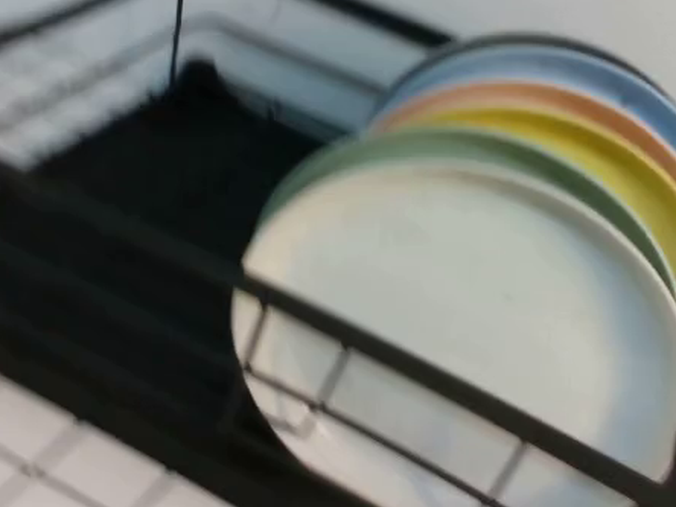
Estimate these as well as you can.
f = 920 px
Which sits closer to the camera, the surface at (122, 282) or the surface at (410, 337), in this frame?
surface at (410, 337)
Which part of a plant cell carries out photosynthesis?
The chloroplast.
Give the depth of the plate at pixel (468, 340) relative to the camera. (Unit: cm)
38.9
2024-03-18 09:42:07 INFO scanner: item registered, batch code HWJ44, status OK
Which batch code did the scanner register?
The scanner registered batch code HWJ44.
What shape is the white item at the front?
Round and flat.
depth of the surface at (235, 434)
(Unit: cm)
43.4
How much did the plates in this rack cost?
The photo can't tell.
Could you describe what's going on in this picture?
Several plates in different colours stand upright, one behind another, in a black wire rack. The view is tilted and a bit blurry, with pale surfaces in the background and white tiles in the lower left corner.
